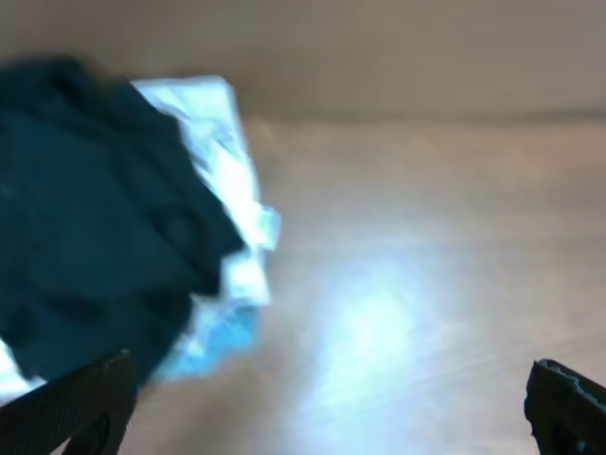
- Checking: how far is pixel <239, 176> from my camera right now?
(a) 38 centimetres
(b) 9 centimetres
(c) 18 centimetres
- a
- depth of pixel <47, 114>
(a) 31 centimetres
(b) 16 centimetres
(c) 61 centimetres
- a
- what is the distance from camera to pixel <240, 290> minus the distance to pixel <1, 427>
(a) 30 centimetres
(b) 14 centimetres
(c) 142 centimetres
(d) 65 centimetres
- a
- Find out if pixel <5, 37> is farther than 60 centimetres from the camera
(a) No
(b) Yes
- a
